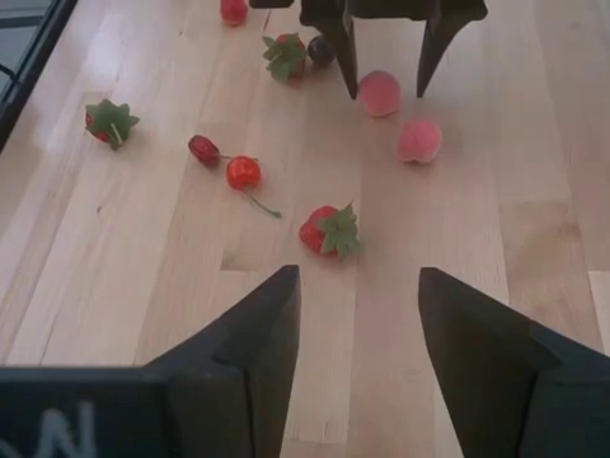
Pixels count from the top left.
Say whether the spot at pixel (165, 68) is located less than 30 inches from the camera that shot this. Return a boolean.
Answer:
true
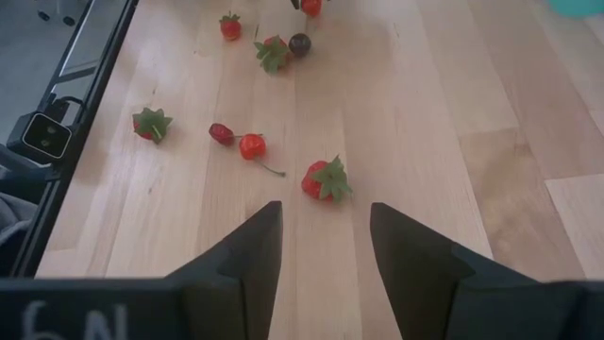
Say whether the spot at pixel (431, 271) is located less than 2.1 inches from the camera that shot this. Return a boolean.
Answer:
false
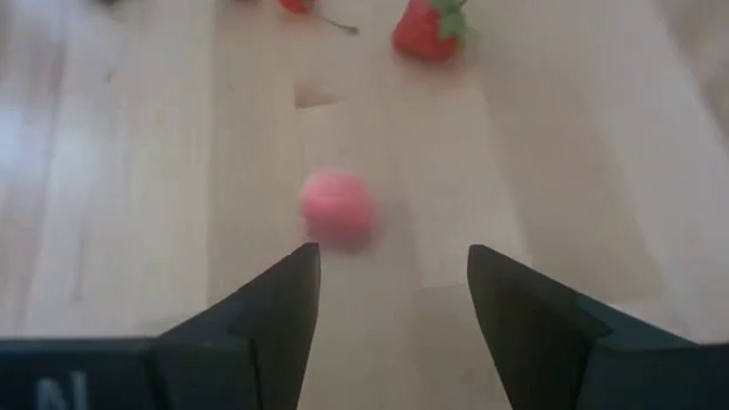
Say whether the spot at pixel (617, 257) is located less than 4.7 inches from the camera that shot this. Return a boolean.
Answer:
false
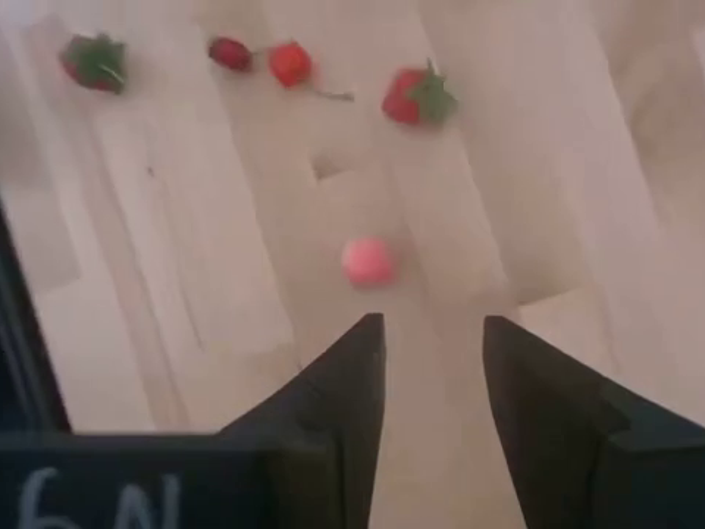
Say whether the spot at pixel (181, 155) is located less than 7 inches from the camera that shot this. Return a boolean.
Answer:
false
